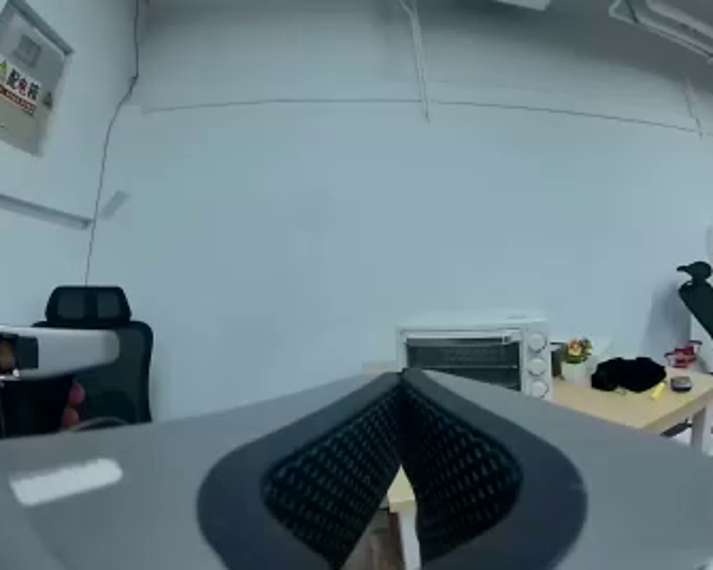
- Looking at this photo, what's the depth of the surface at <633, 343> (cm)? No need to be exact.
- 167cm
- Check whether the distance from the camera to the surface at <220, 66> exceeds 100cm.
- yes
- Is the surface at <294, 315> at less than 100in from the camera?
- yes
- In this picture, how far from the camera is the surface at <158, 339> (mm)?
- 1587mm
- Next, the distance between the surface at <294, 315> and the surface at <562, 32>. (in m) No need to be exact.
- 2.65m
